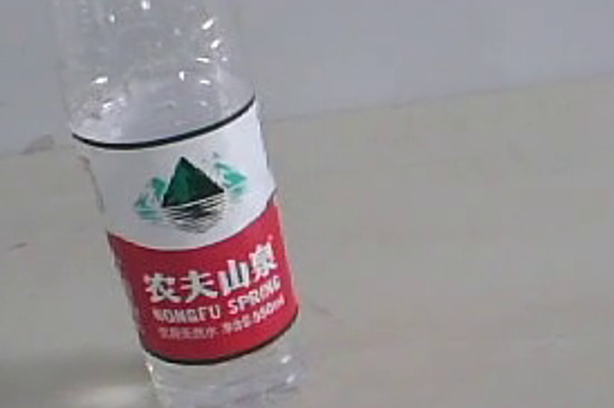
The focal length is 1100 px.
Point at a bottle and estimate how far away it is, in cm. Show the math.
Location: (162, 106)
Edge pixels: (84, 161), (259, 124)
Span in pixels = √((259 − 84)² + (161 − 124)²) = 179 px
True span ≈ 6.1 cm
Distance = focal length × true span / span in pixels = 1100 × 6.1 / 179 = 37.5 cm
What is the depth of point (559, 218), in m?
0.551
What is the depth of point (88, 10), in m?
0.356
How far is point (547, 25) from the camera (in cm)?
67.4
